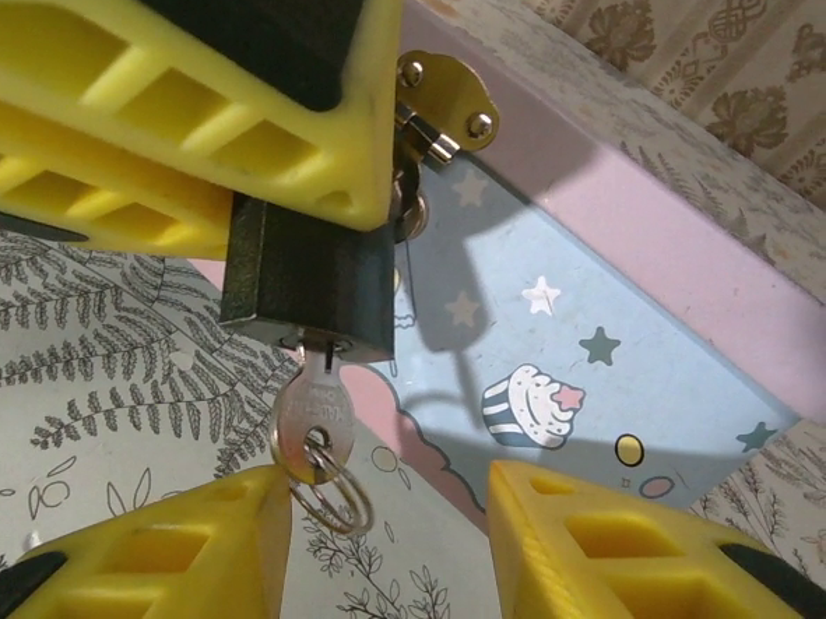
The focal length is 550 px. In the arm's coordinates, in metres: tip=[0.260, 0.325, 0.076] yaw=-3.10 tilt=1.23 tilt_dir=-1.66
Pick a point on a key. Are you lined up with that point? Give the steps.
Key: at (312, 410)
Where the gripper would land if it went straight down: (298, 589)
Error right in the picture: about -0.018 m, after correcting for the viewing angle (in raw pixels, the point is right of the landing spot)
Error up in the picture: about 0.005 m
Picture right, in the arm's axes = (cos(yaw), sin(yaw)) = (cos(-3.10), sin(-3.10)) = (-0.999, -0.042)
Picture up, in the arm's axes = (-sin(yaw), cos(yaw)) = (0.042, -0.999)
Move = error right * picture right + error up * picture up = -0.018 * (-0.999, -0.042) + 0.005 * (0.042, -0.999) = (0.018, -0.004) m
Goal = tip + move = (0.260, 0.325) + (0.018, -0.004) = (0.278, 0.321) m
Distance to move = sqrt(0.018^2 + (-0.004)^2) = 0.018 m
Lined up (within 0.02 m)? 0.018 < 0.02, so yes
